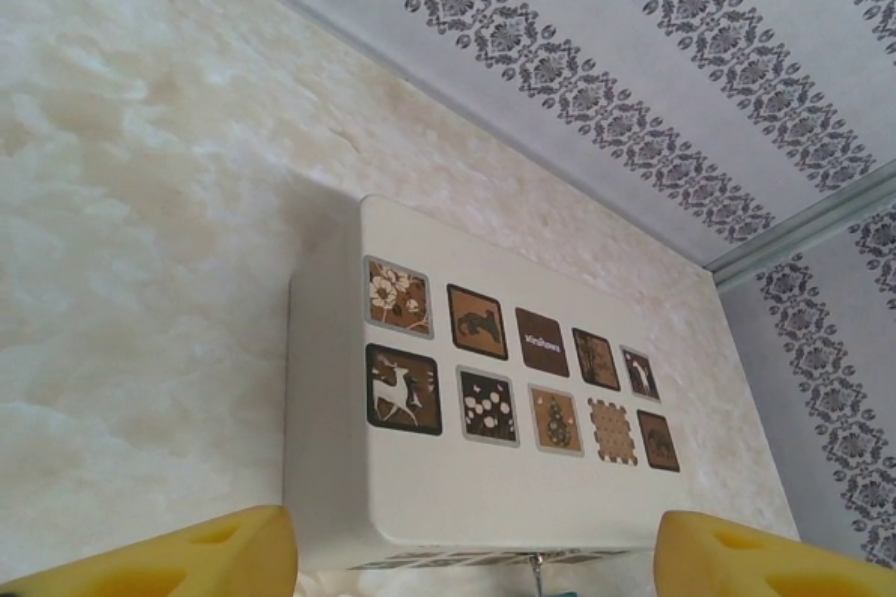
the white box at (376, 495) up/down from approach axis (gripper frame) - down 4 in
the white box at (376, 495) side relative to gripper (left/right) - left
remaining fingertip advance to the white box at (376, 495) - 4 in
